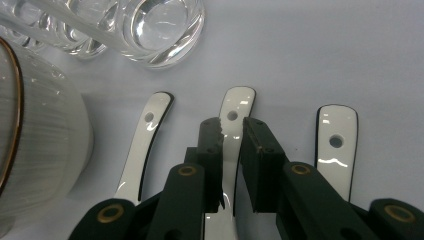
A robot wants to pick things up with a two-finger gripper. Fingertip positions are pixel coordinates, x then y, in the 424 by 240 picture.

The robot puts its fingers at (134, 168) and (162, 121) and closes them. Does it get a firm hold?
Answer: No

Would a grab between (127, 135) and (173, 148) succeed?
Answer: Yes

